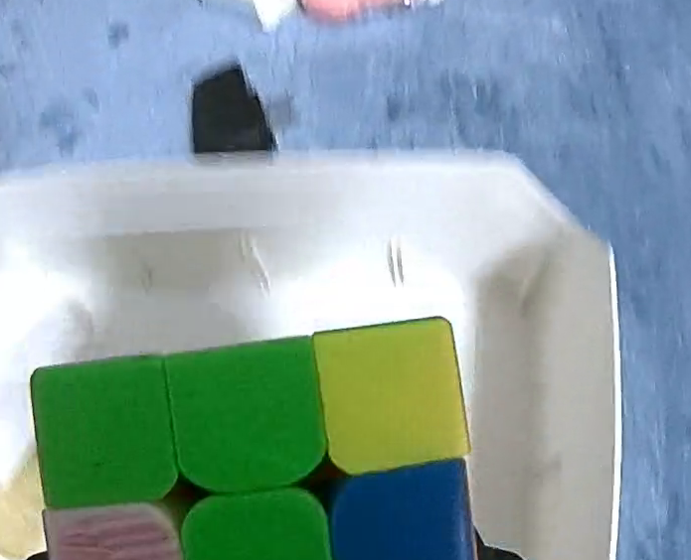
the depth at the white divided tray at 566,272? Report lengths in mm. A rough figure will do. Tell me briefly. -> Roughly 202 mm.
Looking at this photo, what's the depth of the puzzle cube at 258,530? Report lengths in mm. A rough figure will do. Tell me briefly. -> Looks like 73 mm.
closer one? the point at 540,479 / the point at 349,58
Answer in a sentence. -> The point at 540,479 is closer to the camera.
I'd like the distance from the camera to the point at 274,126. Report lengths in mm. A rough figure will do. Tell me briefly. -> 307 mm.
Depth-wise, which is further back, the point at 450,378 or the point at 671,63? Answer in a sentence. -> The point at 671,63 is further away.
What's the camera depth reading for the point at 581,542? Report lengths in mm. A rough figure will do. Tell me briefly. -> 158 mm, roughly.
